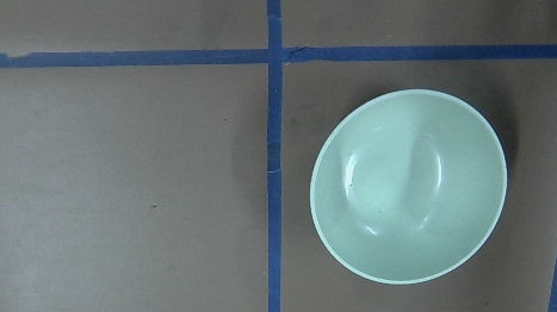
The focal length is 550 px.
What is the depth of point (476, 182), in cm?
39.8
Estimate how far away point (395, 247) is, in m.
0.425
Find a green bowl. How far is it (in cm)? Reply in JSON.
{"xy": [409, 181], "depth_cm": 42.8}
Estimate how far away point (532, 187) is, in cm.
43.9
